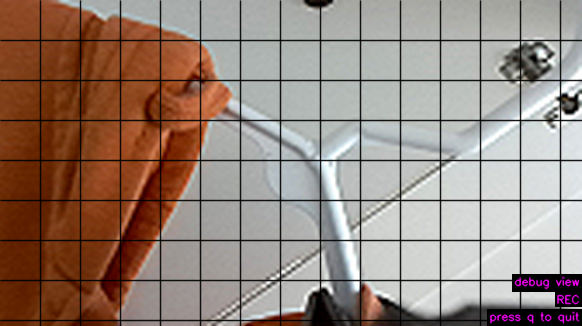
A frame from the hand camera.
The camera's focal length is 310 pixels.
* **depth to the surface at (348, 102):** 37.6 cm
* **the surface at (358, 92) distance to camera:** 37.2 cm
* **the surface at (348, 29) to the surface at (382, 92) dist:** 8.6 cm
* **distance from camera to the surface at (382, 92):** 37.1 cm
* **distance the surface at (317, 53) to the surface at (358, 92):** 6.8 cm
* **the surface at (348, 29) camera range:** 37.4 cm
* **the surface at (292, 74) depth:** 37.9 cm
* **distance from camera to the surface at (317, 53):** 37.5 cm
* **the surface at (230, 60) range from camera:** 38.8 cm
